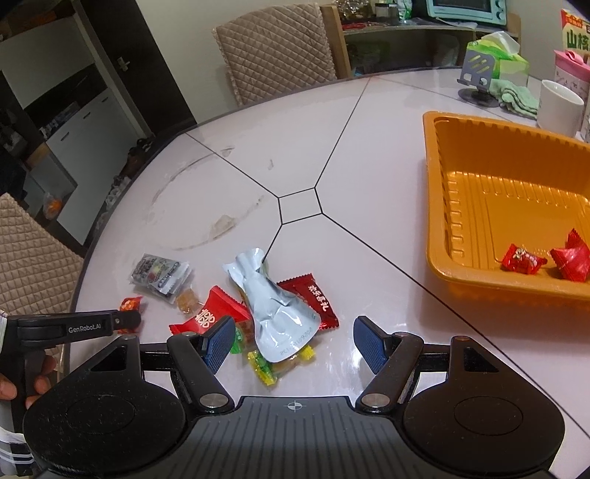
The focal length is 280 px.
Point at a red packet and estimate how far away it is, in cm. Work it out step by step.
Position in the image: (304, 286)
Opposite edges: (293, 278), (338, 326)
Size in the image = sqrt((338 - 293)^2 + (326 - 278)^2) = 66 px
Real size: about 5.6 cm
Distance from the camera = focal length * real size / size in the image = 280 * 5.6 / 66 = 23.8 cm
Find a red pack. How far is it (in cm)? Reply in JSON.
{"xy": [517, 260], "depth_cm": 18.1}
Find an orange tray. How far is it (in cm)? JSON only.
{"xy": [505, 183], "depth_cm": 24.5}
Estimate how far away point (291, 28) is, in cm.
81.0
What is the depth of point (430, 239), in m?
0.16
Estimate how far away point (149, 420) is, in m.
0.04
